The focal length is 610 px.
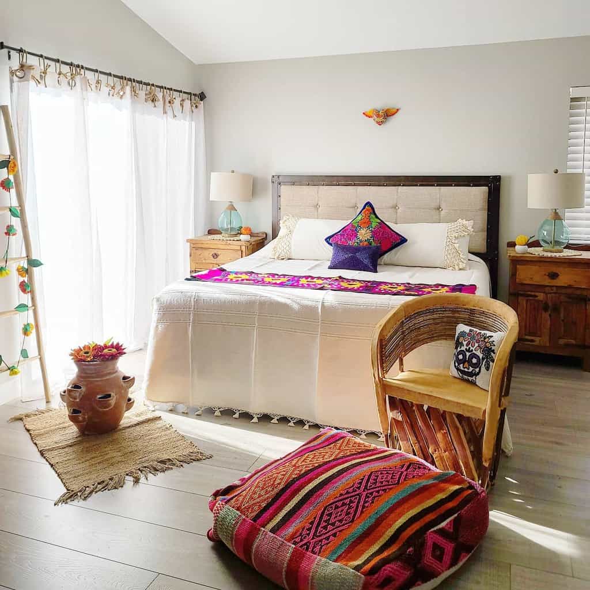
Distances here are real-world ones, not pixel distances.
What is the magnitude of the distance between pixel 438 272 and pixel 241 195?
1.92 meters

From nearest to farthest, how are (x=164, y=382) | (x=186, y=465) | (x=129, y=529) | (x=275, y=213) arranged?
(x=129, y=529) < (x=186, y=465) < (x=164, y=382) < (x=275, y=213)

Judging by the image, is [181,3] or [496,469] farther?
[181,3]

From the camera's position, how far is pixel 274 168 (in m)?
5.34

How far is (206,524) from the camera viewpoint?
90.6 inches

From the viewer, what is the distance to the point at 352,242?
4.24 metres

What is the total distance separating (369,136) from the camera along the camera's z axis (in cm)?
497

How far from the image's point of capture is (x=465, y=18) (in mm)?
4277

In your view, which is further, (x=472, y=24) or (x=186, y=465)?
(x=472, y=24)

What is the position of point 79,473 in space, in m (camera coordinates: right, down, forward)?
(-0.94, 0.78, 2.68)

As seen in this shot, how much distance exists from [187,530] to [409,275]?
2.24m

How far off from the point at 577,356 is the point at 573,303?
0.41 metres

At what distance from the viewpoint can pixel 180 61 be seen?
517 centimetres

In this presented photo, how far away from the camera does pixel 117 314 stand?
14.9ft

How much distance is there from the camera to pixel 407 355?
3.01 m

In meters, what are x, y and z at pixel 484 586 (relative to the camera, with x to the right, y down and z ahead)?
(0.60, 0.93, 1.95)

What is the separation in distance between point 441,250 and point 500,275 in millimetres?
829

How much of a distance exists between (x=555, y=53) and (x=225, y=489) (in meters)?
3.86

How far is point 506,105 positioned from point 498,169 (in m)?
0.47

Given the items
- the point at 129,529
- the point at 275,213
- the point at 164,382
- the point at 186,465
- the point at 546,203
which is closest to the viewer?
the point at 129,529

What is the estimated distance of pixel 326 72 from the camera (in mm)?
5020

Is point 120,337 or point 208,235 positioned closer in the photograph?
point 120,337

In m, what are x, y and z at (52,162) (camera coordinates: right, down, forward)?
(-1.50, -0.82, 3.81)
